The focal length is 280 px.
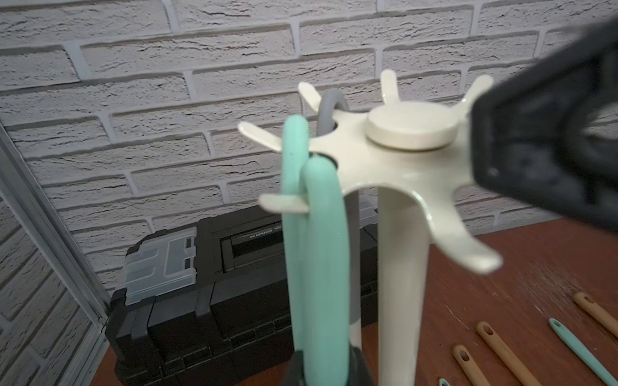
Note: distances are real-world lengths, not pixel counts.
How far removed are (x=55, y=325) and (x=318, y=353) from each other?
23.31 inches

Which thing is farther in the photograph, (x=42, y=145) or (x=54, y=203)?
(x=54, y=203)

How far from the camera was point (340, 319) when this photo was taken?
7.2cm

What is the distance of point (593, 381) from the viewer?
357mm

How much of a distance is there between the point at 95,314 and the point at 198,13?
1.740ft

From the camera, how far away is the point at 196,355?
1.198 feet

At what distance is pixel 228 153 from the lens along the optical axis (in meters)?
0.527

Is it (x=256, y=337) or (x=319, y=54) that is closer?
(x=256, y=337)

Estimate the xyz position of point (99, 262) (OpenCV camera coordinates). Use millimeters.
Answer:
(-416, 131, 592)

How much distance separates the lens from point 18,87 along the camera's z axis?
1.453 feet

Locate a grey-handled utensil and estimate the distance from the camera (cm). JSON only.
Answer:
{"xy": [330, 107], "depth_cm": 13.4}

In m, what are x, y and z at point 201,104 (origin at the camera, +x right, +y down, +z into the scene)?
(-0.177, -0.136, 0.484)

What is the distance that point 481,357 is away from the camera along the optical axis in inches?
15.95

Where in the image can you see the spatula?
(321,266)

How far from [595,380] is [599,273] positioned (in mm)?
236

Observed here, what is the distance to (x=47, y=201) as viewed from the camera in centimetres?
48.7

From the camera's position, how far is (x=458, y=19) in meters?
0.462

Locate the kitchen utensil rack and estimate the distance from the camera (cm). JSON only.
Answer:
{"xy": [401, 131], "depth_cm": 10.4}

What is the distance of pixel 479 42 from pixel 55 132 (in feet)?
2.367

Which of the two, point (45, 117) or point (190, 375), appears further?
point (45, 117)
